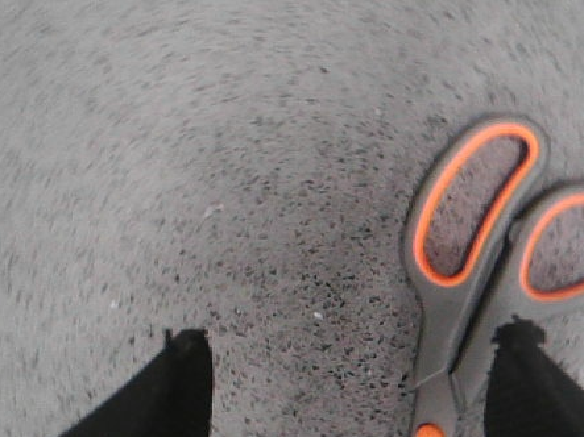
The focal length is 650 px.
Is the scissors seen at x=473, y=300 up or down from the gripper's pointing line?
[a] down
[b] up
[a] down
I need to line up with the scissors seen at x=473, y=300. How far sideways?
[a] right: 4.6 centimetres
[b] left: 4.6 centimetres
[a] right: 4.6 centimetres
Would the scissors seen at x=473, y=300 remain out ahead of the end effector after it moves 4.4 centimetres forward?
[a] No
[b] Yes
[b] Yes
